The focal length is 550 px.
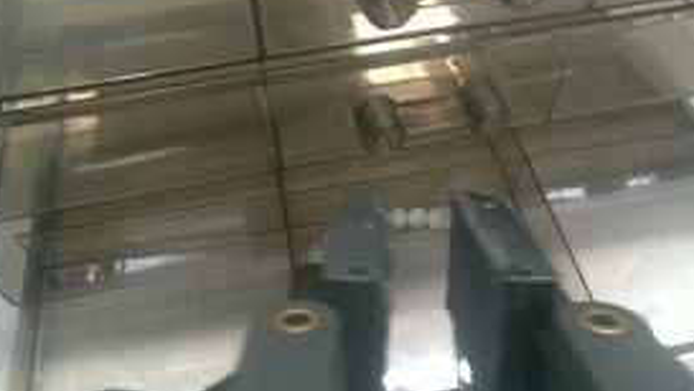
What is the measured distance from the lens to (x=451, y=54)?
0.407 feet

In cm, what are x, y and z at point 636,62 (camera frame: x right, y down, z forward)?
(7.4, -3.4, 14.0)

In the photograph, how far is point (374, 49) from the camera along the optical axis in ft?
0.392

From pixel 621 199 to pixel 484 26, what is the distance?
9.0 centimetres

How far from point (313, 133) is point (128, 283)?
0.076 m

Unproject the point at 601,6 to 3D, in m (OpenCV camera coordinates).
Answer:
(0.057, -0.042, 0.125)

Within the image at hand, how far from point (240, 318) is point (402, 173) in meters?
0.071

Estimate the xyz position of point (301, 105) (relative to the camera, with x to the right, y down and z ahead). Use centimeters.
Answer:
(-1.0, -2.0, 12.7)

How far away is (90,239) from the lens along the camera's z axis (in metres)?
0.172

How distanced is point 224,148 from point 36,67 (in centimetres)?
4.1

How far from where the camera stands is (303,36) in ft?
0.376

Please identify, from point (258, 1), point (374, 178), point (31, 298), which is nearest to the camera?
point (258, 1)

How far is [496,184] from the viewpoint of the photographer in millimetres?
182

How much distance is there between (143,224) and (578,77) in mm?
133

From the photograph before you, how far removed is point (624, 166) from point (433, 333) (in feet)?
0.298

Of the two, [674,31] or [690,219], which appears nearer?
[674,31]

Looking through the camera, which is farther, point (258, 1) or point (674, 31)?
point (674, 31)

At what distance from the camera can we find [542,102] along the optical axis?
0.143 metres

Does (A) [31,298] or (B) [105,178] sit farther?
(A) [31,298]

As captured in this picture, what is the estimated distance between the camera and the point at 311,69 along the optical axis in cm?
12.0

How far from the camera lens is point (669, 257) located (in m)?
0.164

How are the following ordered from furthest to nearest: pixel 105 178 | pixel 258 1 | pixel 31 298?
pixel 31 298, pixel 105 178, pixel 258 1

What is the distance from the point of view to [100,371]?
147mm
